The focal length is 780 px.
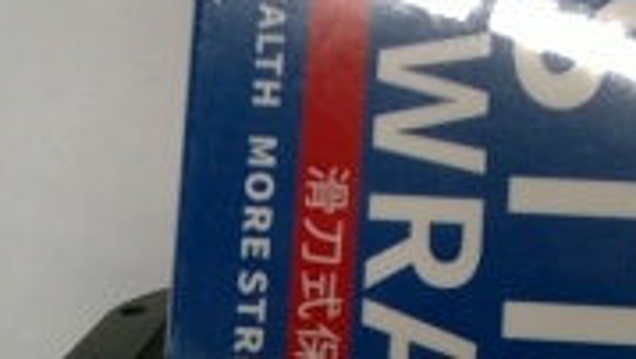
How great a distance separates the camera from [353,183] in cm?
5.9

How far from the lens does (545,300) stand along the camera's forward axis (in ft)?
0.20

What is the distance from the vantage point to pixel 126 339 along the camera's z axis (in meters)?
0.08

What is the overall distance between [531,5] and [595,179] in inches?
0.54

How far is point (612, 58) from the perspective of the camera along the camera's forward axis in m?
0.06

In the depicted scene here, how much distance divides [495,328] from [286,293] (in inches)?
0.67

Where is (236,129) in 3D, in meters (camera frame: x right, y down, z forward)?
(-0.006, -0.003, 0.059)

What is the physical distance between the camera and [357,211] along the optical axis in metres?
0.06

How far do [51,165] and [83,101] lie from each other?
12 mm

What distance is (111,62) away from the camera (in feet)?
0.43

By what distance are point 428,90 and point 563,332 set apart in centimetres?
2.3

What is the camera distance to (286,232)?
0.208 feet

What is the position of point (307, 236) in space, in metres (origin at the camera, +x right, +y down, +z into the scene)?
(-0.001, 0.005, 0.065)

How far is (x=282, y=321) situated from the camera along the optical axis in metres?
0.06

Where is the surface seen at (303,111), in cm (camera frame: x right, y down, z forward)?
(-0.1, -0.5, 5.8)

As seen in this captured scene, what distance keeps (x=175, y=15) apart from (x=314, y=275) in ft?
0.26

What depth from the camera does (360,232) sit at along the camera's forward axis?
63 mm
